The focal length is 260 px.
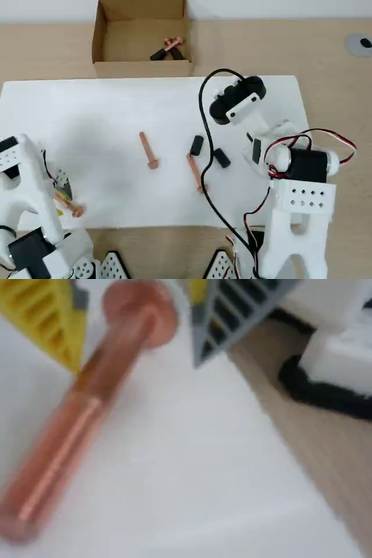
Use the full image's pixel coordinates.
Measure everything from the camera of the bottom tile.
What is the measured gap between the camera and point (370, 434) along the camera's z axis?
145 millimetres

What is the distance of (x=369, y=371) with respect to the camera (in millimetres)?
124

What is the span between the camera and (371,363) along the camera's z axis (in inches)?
4.77

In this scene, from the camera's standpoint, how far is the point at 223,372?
0.433ft

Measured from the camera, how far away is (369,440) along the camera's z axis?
0.148 meters

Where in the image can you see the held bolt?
[70,448]
